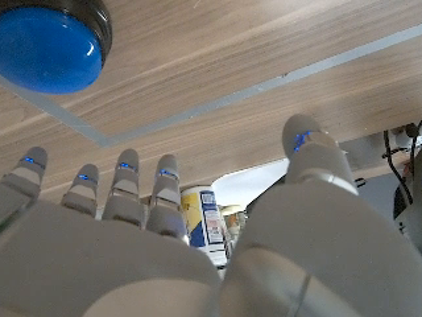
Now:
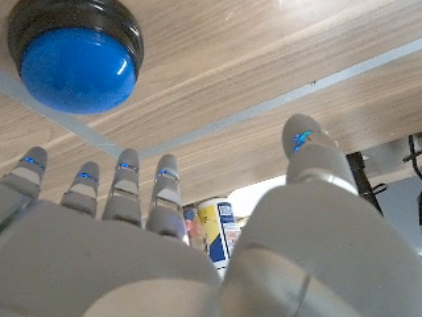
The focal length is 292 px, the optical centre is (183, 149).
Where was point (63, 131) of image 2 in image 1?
[37, 111]
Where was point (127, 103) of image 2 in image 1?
[99, 86]
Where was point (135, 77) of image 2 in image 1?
[102, 60]
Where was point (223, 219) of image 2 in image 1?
[205, 207]
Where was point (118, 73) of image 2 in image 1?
[86, 55]
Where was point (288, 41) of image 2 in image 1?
[257, 32]
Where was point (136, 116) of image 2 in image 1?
[110, 100]
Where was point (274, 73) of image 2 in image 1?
[246, 63]
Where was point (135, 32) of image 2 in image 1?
[101, 15]
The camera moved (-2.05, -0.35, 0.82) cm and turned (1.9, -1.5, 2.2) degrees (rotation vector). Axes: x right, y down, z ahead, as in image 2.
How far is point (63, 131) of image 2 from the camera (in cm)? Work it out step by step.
In image 1: (37, 111)
Lens distortion: small
With the camera's turn undone = (37, 111) rotated by (-1.9, 1.5, -2.2) degrees = (46, 127)
Parallax in x = 46 − 63 = -17 px
Pixels from centre = 46 − 183 = -137 px
Depth = (focal length × move right − pixels from centre × move ahead) ÷ parallax = (292 × (-2.05) − (-137) × 0.82) ÷ (-17) = (-598.6 − (-112.34)) ÷ (-17) = -486.26 ÷ (-17) = 28.6 cm
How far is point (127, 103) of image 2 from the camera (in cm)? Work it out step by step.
In image 1: (99, 86)
Lens distortion: small, but non-square pixels can throw off triangulation
Estimated depth ≈ 27.3 cm
